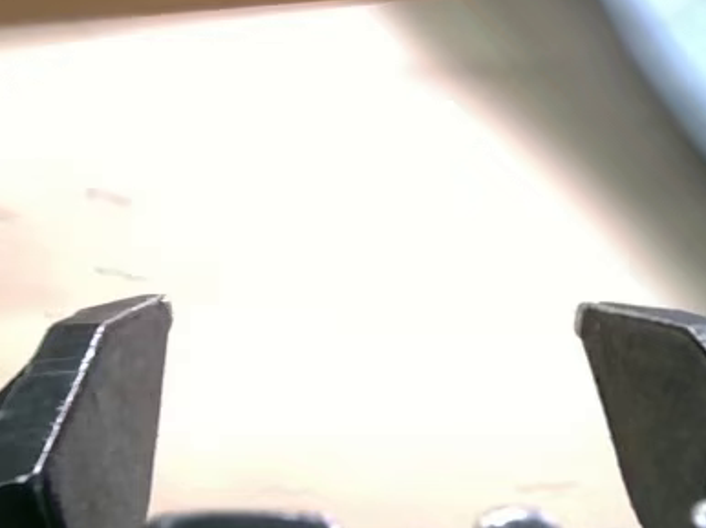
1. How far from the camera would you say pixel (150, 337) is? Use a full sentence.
From where the picture was taken, pixel (150, 337) is about 9.4cm away.
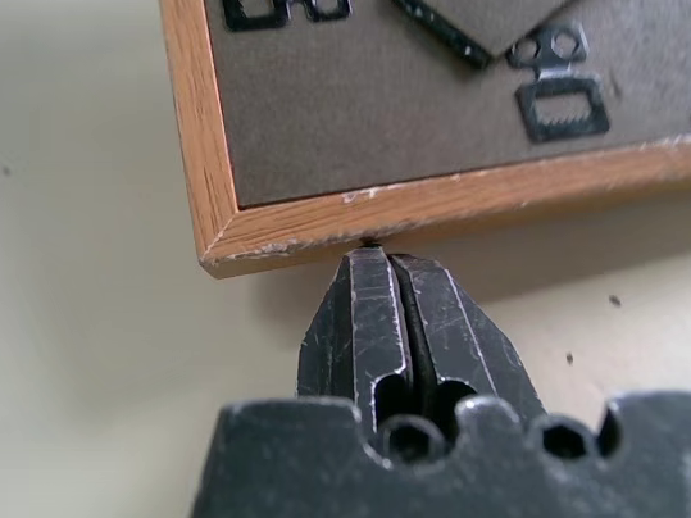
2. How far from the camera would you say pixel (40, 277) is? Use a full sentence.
From where the picture was taken, pixel (40, 277) is about 14.2cm away.
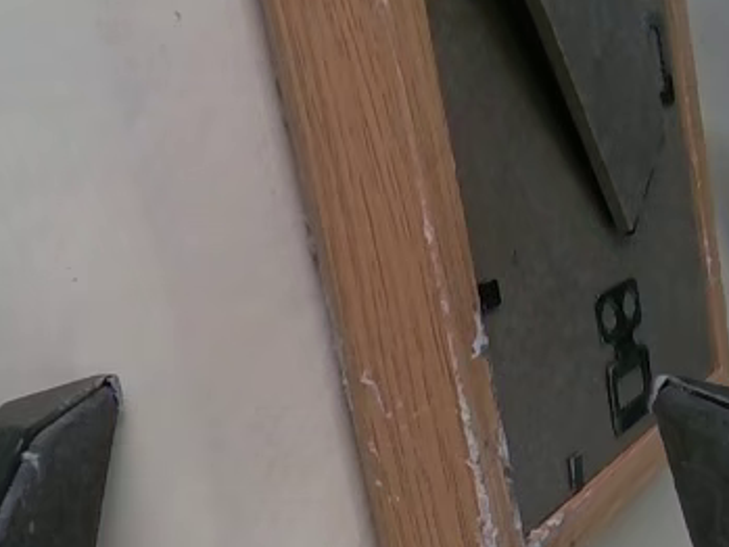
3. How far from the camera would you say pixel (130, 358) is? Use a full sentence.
From where the picture was taken, pixel (130, 358) is about 10.8cm away.
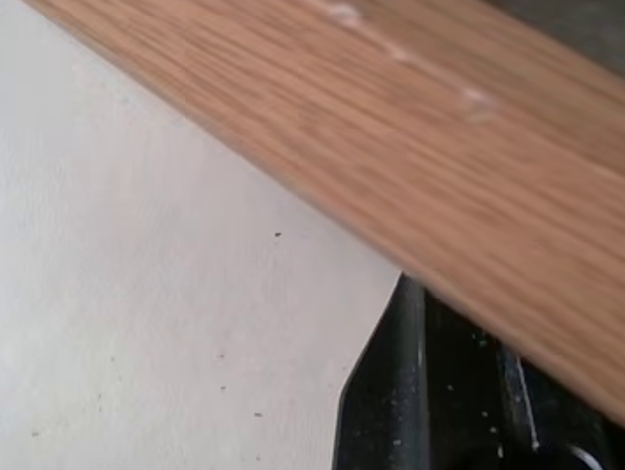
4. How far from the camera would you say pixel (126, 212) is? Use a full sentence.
From where the picture was taken, pixel (126, 212) is about 12.8cm away.
